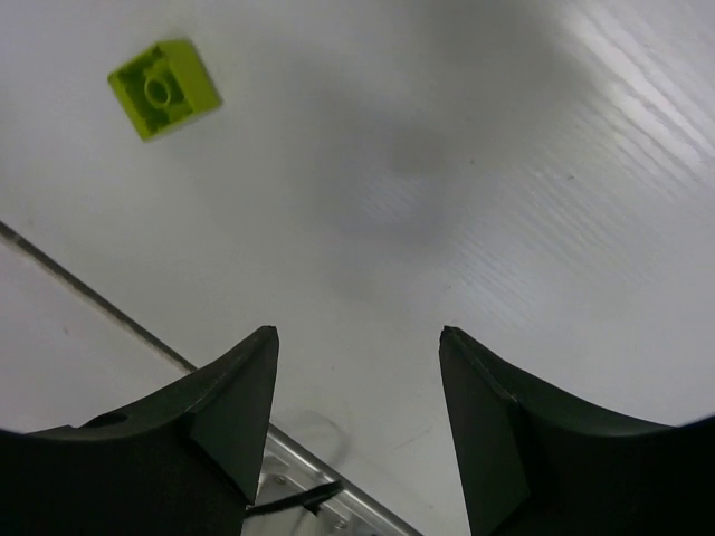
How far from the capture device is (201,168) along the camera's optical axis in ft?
0.768

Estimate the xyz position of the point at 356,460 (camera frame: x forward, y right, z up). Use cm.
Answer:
(31.8, -0.6, -13.6)

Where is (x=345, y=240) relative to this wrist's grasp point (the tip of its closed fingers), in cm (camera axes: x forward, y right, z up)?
(8.3, -0.8, 3.9)

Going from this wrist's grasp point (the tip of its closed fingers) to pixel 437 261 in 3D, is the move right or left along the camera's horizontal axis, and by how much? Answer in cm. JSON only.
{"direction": "right", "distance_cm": 3.9}

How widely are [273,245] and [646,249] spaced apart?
183mm

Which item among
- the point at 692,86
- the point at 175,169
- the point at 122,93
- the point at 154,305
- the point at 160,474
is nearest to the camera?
the point at 160,474

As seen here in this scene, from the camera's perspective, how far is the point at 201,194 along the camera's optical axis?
243 millimetres

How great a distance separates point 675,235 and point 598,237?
30mm

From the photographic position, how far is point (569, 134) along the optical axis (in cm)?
17.8

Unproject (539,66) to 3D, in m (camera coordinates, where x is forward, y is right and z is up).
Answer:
(0.170, 0.068, 0.081)

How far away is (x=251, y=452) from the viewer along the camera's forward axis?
0.115 metres

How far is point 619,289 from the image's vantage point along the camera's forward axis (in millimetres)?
204

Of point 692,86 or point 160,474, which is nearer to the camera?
point 160,474

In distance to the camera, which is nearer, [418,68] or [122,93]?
[418,68]

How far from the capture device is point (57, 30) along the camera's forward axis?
0.718 feet

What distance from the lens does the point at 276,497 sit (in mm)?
312

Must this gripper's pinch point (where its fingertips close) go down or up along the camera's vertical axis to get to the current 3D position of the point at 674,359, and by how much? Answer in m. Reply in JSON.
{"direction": "down", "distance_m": 0.020}

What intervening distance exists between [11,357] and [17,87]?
0.791ft

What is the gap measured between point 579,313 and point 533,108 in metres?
0.101

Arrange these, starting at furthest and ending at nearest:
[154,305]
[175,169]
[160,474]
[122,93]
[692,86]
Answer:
[154,305]
[175,169]
[122,93]
[692,86]
[160,474]

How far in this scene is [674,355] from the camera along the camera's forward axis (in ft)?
0.695

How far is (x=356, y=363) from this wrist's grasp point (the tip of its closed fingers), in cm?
12.8

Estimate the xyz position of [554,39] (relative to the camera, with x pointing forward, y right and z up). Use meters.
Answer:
(0.164, 0.071, 0.088)

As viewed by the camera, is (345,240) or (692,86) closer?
(692,86)

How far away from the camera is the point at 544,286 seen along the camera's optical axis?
213mm

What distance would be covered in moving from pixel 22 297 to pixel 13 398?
142 mm

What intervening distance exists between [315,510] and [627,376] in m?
0.231
